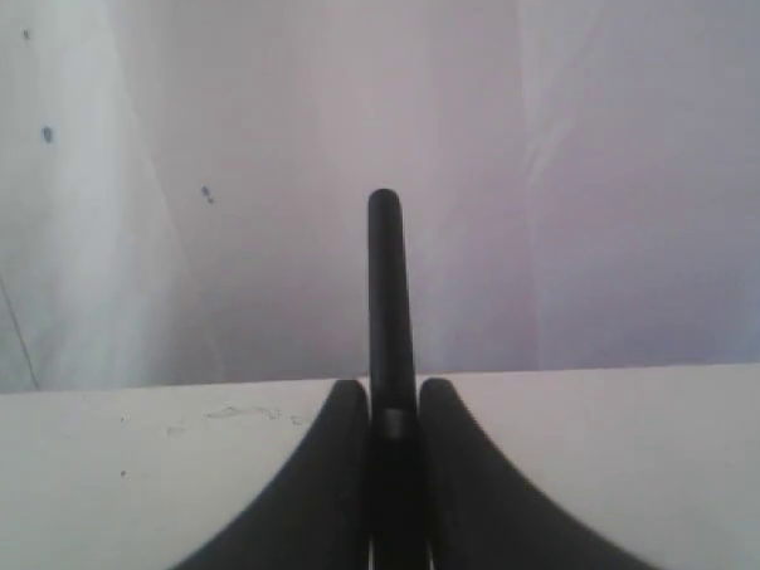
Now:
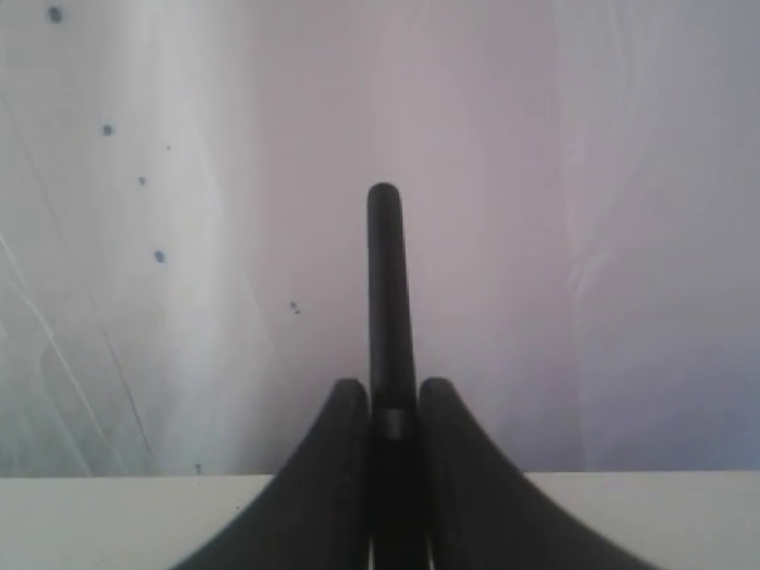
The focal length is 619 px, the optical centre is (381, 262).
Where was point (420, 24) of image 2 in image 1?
out of view
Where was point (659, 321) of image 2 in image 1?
[623, 212]
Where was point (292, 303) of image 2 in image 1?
[204, 189]
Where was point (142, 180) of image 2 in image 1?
[26, 34]
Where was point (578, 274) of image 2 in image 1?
[533, 153]
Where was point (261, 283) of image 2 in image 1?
[167, 166]
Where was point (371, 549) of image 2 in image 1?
on the gripper
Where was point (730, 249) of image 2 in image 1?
[702, 120]
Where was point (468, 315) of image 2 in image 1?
[409, 206]
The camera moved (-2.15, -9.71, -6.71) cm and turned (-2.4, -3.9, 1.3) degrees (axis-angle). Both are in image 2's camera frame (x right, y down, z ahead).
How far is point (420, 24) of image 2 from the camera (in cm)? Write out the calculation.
Same point in image 1: out of view, so can't triangulate
Depth ≈ 38.6 cm
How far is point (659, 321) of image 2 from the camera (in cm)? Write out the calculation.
Same point in image 1: (623, 212)
Lens distortion: small
With the camera's turn undone = (623, 212) rotated by (2.4, 3.9, -1.3) degrees = (673, 178)
Parallax in y = 178 − 321 = -143 px
Pixels from centre = 178 − 262 = -84 px
Depth = (focal length × move down − pixels from centre × move ahead) ÷ parallax = (619 × (-9.71) − (-84) × (-6.71)) ÷ (-143) = (-6010.49 − 563.64) ÷ (-143) = -6574.13 ÷ (-143) = 46.0 cm
